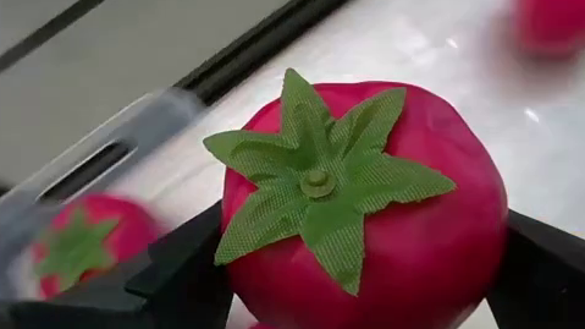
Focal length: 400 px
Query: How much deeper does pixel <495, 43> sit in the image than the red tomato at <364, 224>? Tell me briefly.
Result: Close to 19.7 cm.
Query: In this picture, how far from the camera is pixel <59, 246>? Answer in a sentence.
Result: Pixel <59, 246> sits about 20.3 cm away.
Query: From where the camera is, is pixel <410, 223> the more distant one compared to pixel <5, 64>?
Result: No.
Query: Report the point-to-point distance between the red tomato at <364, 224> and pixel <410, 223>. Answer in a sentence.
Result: I get 0.8 cm.
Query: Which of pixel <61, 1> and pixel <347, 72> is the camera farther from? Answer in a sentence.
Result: Pixel <61, 1> is deeper.
